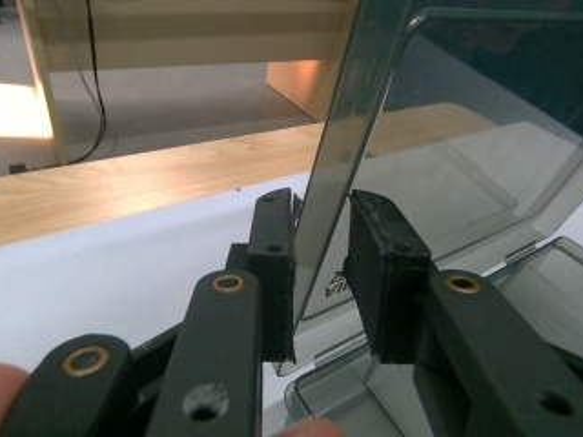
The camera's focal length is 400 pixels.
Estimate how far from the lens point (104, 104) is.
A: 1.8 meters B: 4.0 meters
A
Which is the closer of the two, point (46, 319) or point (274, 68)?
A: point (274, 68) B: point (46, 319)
B
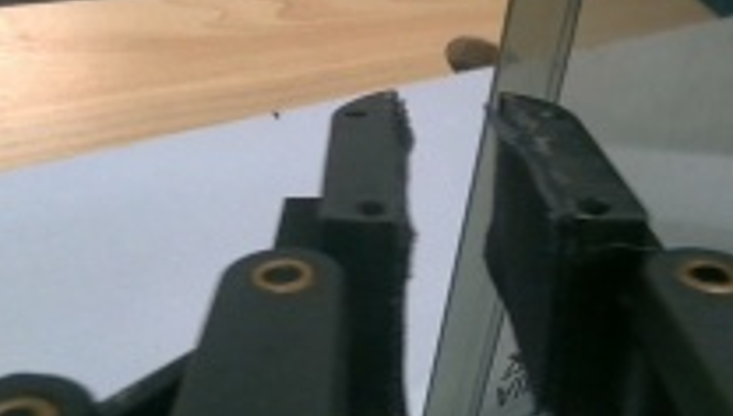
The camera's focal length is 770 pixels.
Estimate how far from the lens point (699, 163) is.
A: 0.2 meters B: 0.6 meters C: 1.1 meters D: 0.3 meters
A
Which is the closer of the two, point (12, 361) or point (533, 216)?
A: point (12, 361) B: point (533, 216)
B
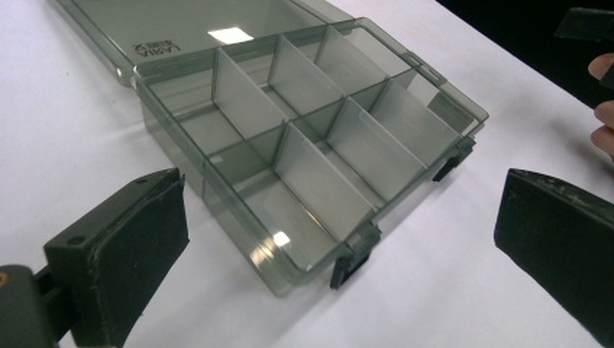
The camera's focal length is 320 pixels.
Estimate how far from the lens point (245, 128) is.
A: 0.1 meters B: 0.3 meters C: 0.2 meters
C
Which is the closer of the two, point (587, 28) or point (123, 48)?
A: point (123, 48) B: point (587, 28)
A
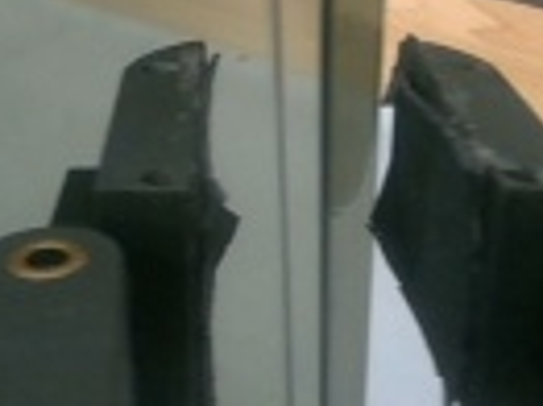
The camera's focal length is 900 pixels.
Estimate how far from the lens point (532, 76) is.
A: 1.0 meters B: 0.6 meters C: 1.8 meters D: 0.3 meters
D
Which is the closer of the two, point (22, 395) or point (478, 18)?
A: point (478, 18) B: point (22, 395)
B
